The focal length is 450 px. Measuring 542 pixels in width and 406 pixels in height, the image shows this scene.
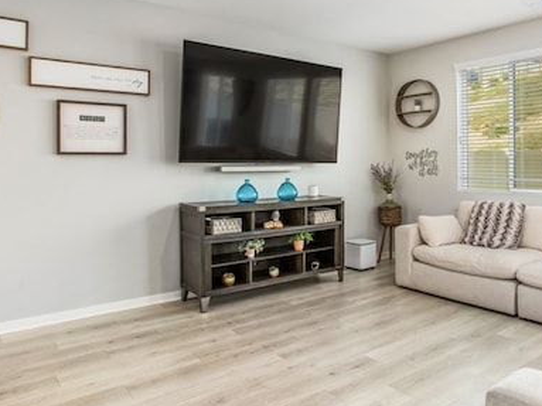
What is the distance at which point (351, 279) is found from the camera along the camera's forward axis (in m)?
4.72

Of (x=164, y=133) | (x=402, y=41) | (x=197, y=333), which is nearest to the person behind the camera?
(x=197, y=333)

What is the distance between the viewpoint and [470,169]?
4.75m

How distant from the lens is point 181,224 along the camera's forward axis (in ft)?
13.6

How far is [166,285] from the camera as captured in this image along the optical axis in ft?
13.6

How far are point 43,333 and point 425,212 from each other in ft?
12.9

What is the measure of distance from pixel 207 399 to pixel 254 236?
1.77 metres

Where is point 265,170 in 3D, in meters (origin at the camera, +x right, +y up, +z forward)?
(-0.05, 0.34, 4.62)

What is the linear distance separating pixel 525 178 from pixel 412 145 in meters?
1.39

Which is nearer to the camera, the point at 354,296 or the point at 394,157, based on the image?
the point at 354,296

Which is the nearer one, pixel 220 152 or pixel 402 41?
pixel 220 152

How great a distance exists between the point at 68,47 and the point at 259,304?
2.56 m

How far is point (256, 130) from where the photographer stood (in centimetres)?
427

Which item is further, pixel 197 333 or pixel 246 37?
pixel 246 37

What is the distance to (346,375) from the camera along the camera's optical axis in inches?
103

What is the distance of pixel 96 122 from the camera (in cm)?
369

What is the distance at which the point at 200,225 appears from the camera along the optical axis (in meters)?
3.78

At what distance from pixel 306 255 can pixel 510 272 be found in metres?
1.95

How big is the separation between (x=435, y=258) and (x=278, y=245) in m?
1.53

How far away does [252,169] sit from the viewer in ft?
14.8

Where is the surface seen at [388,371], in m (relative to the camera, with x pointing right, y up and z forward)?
(0.69, -0.97, 2.64)

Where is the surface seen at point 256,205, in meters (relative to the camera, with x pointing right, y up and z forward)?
(-0.11, -0.02, 4.05)

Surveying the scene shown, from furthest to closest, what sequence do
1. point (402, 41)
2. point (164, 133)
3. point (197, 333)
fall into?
point (402, 41) > point (164, 133) > point (197, 333)
